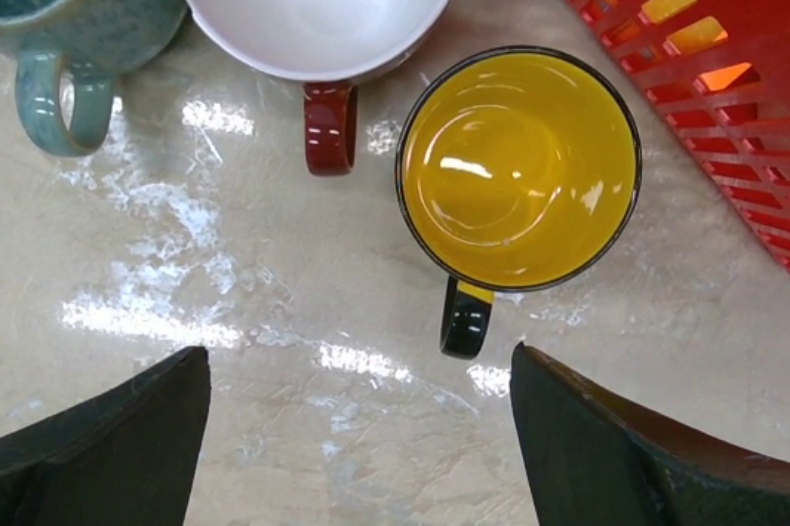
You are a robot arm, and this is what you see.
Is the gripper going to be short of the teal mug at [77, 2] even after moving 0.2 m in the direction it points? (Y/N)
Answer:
N
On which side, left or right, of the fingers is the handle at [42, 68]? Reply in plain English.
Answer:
The handle at [42, 68] lies to the gripper's left.
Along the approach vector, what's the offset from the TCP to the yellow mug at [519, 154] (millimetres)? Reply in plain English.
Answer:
In the pointing direction, the distance still to close between the jaws and the yellow mug at [519, 154] is 149 mm.
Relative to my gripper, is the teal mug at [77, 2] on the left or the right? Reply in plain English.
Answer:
Aligning the TCP with the teal mug at [77, 2] requires a shift to the left.
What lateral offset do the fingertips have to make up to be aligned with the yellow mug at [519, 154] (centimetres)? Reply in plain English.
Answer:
Measured sideways from the fingers, the position of the yellow mug at [519, 154] is 7.6 cm right.
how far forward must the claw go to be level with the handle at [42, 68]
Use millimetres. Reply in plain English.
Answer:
Looking down the gripper's axis, the fingertips are behind the handle at [42, 68] by 134 mm.
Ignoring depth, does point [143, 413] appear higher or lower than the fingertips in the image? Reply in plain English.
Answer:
Point [143, 413] is lower in the image.
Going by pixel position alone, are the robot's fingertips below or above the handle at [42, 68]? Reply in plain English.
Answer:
In the picture, the robot's fingertips are below the handle at [42, 68].
